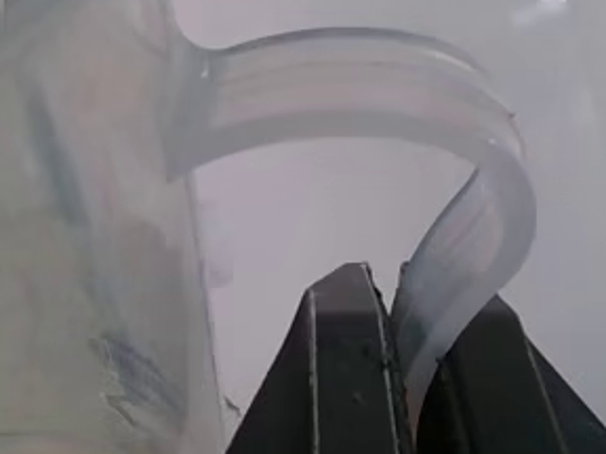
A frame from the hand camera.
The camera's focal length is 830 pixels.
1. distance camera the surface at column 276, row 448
2.7 inches
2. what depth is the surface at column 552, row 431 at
2.7 inches
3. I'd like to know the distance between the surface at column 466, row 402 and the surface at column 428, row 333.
0.3 inches
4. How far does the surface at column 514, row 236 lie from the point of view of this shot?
3.0 inches
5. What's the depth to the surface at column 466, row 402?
2.7 inches
